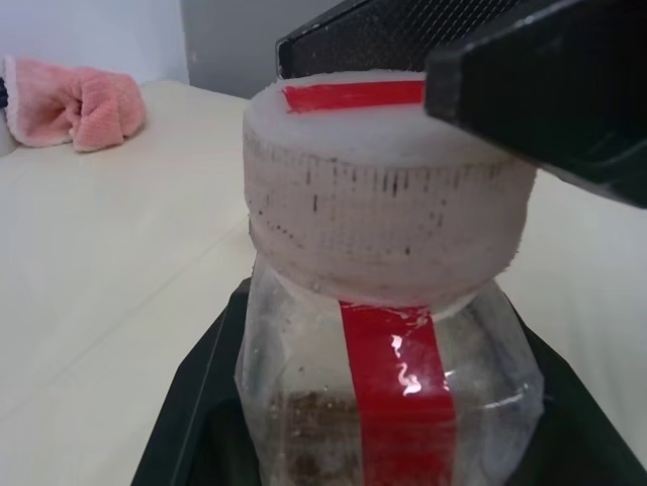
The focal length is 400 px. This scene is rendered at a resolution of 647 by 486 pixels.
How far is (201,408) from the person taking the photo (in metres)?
0.057

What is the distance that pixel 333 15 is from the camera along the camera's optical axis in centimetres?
7.4

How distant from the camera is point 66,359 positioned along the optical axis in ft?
0.829

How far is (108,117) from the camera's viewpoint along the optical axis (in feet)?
1.618

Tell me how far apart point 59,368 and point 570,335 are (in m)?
0.349

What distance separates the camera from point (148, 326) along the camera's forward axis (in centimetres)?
28.0

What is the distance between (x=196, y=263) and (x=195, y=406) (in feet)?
0.966

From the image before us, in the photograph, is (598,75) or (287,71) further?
(287,71)

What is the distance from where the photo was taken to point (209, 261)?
0.340 meters

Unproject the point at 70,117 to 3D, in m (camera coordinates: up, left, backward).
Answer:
(0.163, 0.343, -0.518)

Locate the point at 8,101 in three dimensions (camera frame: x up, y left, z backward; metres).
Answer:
(0.174, 0.402, -0.490)

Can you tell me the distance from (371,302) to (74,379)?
0.258 m

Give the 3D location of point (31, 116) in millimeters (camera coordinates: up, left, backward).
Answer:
(159, 382, -503)

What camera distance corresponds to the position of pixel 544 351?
65mm

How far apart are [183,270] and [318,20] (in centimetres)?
28.7

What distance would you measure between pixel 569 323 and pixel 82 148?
1.804ft

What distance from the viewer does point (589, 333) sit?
0.974 feet

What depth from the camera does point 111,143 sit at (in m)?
0.501

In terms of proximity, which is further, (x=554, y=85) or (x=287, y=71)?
(x=287, y=71)

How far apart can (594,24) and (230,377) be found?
66mm
